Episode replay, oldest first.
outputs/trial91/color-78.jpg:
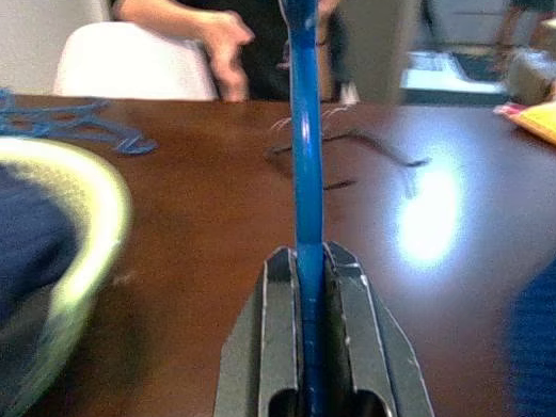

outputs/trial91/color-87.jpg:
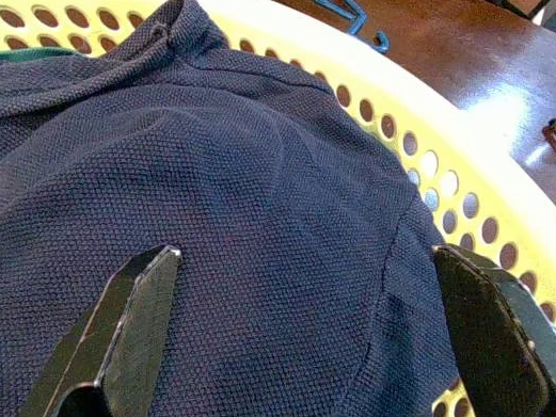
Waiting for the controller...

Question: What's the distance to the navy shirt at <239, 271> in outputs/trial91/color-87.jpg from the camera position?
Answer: 114 millimetres

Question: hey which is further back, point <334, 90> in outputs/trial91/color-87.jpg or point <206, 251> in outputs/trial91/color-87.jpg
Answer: Point <334, 90> in outputs/trial91/color-87.jpg

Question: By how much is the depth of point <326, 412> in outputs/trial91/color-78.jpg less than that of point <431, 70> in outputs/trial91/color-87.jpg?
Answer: 304 millimetres

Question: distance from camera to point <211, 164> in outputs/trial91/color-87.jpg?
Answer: 120 millimetres

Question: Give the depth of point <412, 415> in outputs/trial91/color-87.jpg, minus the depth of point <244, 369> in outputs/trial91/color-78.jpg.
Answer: 47 millimetres

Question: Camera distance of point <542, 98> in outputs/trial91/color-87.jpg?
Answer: 407 millimetres

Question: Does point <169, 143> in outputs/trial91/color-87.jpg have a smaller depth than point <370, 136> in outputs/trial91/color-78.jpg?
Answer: Yep

